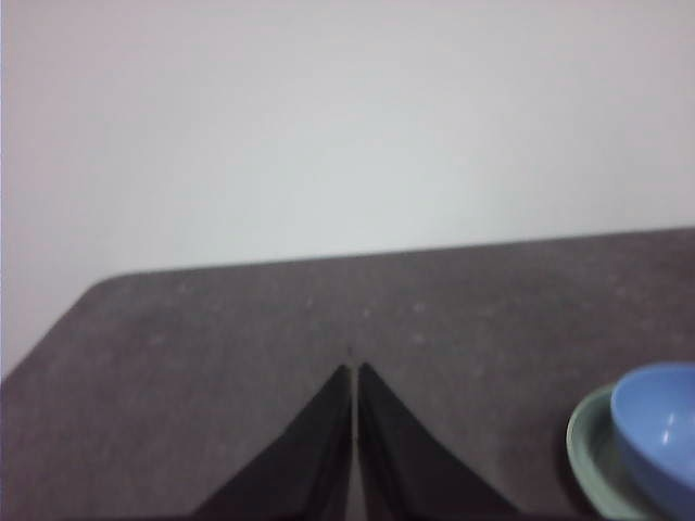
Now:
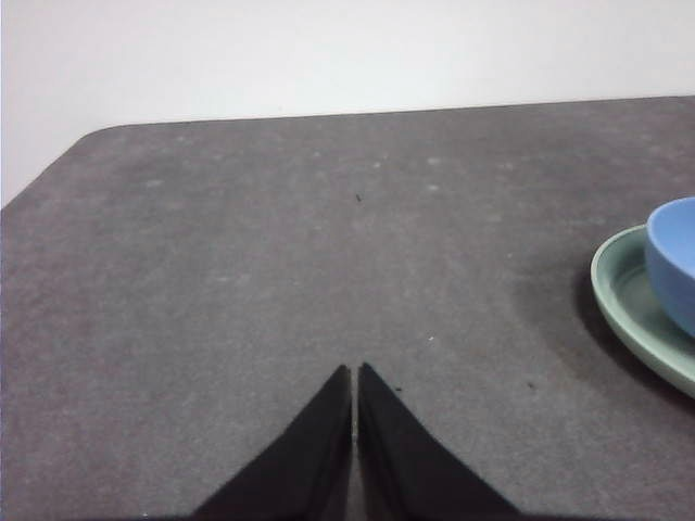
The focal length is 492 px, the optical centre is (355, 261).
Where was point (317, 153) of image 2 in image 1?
[310, 301]
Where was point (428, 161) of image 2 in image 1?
[413, 307]
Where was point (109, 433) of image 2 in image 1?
out of view
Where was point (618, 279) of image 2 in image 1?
[593, 444]
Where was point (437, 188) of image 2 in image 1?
[422, 338]
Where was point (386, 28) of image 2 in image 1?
[370, 186]
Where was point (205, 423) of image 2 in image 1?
out of view
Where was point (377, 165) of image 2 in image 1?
[366, 313]
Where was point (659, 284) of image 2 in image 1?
[627, 459]
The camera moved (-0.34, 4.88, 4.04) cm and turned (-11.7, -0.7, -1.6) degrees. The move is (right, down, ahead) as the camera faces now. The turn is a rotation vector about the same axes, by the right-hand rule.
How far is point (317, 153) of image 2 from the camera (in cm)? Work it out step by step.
In image 1: (310, 301)
Lens distortion: small
Corrected for the turn = (310, 301) rotated by (11.7, 0.7, 1.6) degrees = (316, 199)
Parallax in y = 199 − 153 = 46 px
Pixels from centre = 199 − 261 = -62 px
Depth = (focal length × move down − pixels from centre × move ahead) / parallax = (492 × 4.88 − (-62) × 4.04) / 46 = (2400.96 − (-250.48)) / 46 = 2651.44 / 46 = 57.6 cm
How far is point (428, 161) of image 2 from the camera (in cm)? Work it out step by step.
In image 1: (413, 307)
Lens distortion: small
Corrected for the turn = (413, 307) rotated by (11.7, 0.7, 1.6) degrees = (419, 208)
Parallax in y = 208 − 161 = 47 px
Pixels from centre = 208 − 261 = -53 px
Depth = (focal length × move down − pixels from centre × move ahead) / parallax = (492 × 4.88 − (-53) × 4.04) / 47 = (2400.96 − (-214.12)) / 47 = 2615.08 / 47 = 55.6 cm
